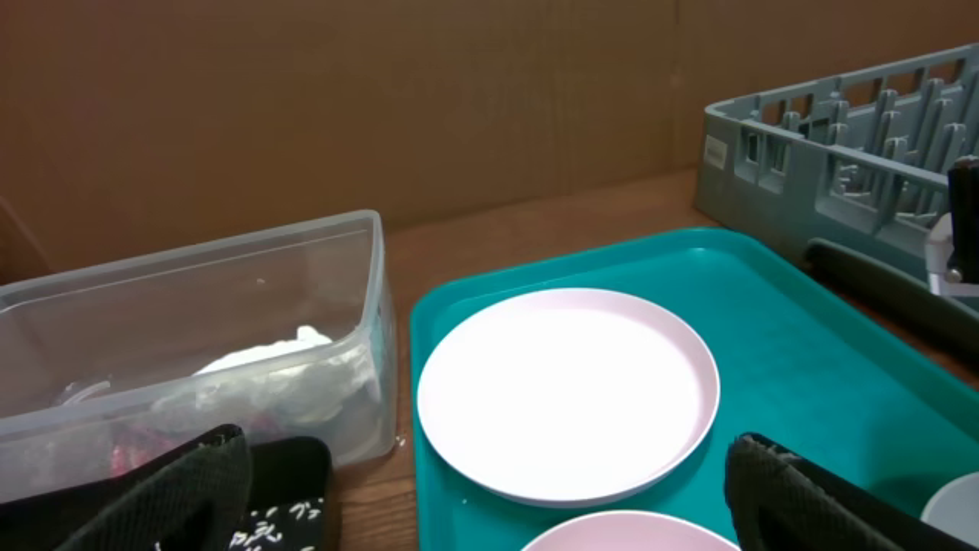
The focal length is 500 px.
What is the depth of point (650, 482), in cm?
24.3
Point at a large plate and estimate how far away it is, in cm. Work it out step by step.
Pixel: (566, 389)
Opposite edges: (418, 397), (719, 397)
Span in pixels = 719 - 418 = 301 px
Real span ≈ 18.1 cm
Depth = focal length · real span / span in pixels = 500 · 18.1 / 301 = 30.1 cm
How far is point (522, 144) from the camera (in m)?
0.59
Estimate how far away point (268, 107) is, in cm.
53.6
